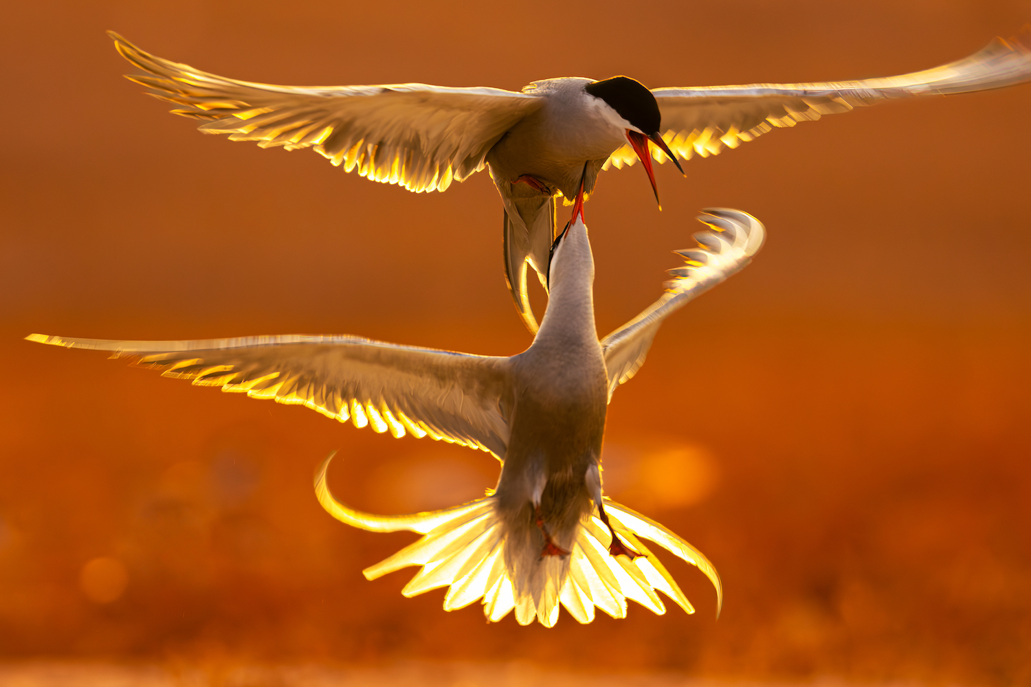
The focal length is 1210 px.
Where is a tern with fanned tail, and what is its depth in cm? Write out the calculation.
Pixel: (502, 420)
Edges: (28, 338), (713, 569)
Size in pixels = √((713 − 28)² + (569 − 338)²) = 723 px
Physical size ≈ 52.0 cm
Depth = focal length × physical size ÷ size in pixels = 1210 × 52.0 ÷ 723 = 87.0 cm
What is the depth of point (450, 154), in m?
0.913
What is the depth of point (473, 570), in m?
0.877
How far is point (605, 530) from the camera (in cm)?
88.4
